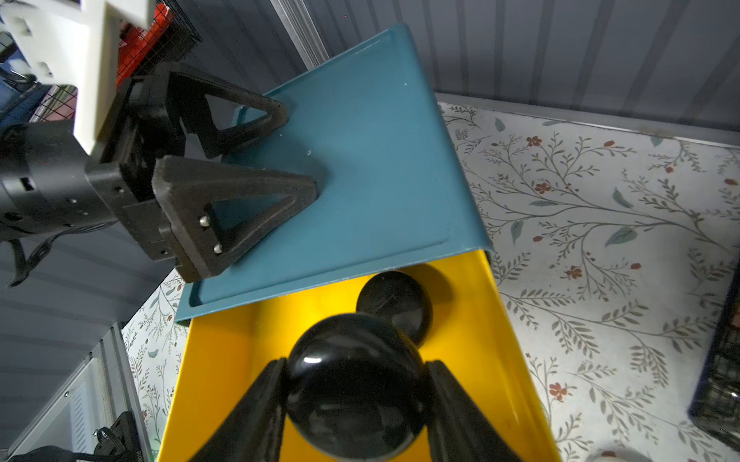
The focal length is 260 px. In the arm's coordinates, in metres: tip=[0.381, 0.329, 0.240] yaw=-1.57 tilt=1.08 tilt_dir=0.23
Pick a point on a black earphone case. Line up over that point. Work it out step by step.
Black earphone case: pixel (354, 400)
Spot straight below the gripper: (360, 374)
Gap right in the picture ≈ 0.003 m
Gap up in the picture ≈ -0.007 m
Picture right, in the arm's axes = (cos(yaw), sin(yaw)) = (cos(-1.57), sin(-1.57)) = (0.001, -1.000)
Picture up, in the arm's axes = (-sin(yaw), cos(yaw)) = (1.000, 0.001)
Move = gap right · picture right + gap up · picture up = 0.003 · (0.001, -1.000) + (-0.007) · (1.000, 0.001) = (-0.007, -0.003) m
Goal = tip + move = (0.381, 0.329) + (-0.007, -0.003) = (0.374, 0.326) m
Length of the move = √((-0.007)² + (-0.003)²) = 0.008 m
Already lined up (within 0.02 m)? 0.008 < 0.02, so yes
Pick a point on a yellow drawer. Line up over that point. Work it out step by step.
Yellow drawer: pixel (224, 360)
Spot straight below the gripper: (360, 374)
Gap right in the picture ≈ -0.124 m
Gap up in the picture ≈ 0.015 m
Picture right, in the arm's axes = (cos(yaw), sin(yaw)) = (cos(-1.57), sin(-1.57)) = (0.001, -1.000)
Picture up, in the arm's axes = (-sin(yaw), cos(yaw)) = (1.000, 0.001)
Move = gap right · picture right + gap up · picture up = -0.124 · (0.001, -1.000) + 0.015 · (1.000, 0.001) = (0.015, 0.124) m
Goal = tip + move = (0.381, 0.329) + (0.015, 0.124) = (0.396, 0.453) m
Length of the move = √(0.015² + 0.124²) = 0.125 m
Already lined up (within 0.02 m)? 0.125 ≥ 0.02, so no
